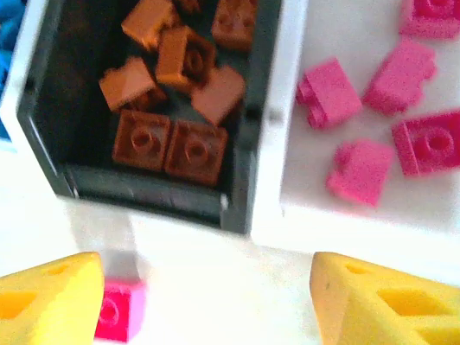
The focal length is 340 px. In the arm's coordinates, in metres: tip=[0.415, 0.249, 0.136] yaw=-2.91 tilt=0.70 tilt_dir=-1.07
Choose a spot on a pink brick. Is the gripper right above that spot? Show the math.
Pink brick: at (125, 310)
Where the gripper would land: (249, 239)
Gap right in the image ≈ -0.070 m
Gap up in the image ≈ -0.040 m
Image right, in the arm's axes = (cos(yaw), sin(yaw)) = (cos(-2.91), sin(-2.91)) = (-0.973, -0.230)
Image up, in the arm's axes = (-sin(yaw), cos(yaw)) = (0.230, -0.973)
Move = gap right × image right + gap up × image up = -0.070 × (-0.973, -0.230) + (-0.040) × (0.230, -0.973) = (0.059, 0.055) m
Target = tip + move = (0.415, 0.249) + (0.059, 0.055) = (0.474, 0.304) m
Length of the move = √(0.059² + 0.055²) = 0.081 m
Lined up (within 0.02 m)? 0.081 ≥ 0.02, so no
